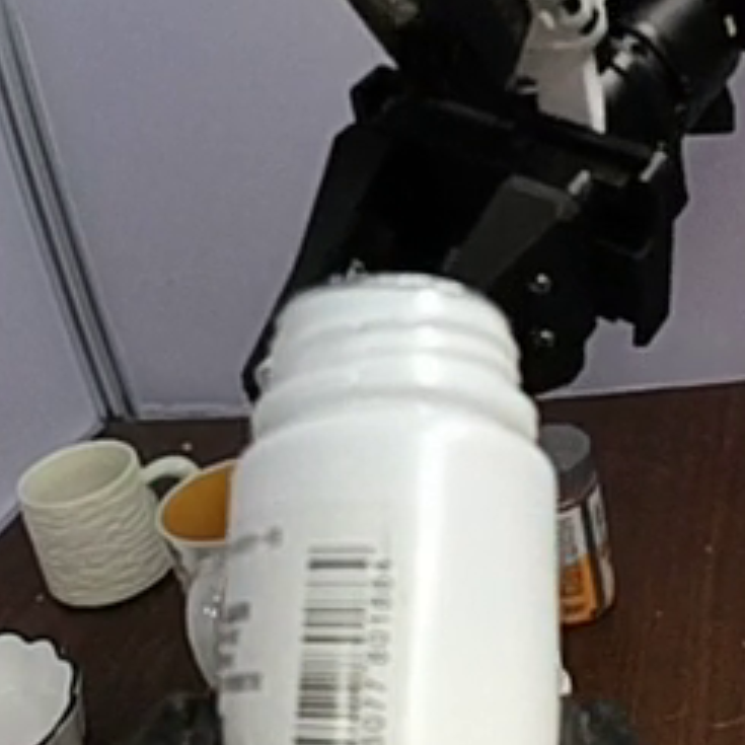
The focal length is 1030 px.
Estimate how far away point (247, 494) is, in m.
0.092
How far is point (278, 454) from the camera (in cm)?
9.1
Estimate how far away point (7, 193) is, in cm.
92.1
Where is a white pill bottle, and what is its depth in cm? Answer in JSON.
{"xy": [390, 652], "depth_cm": 7.7}
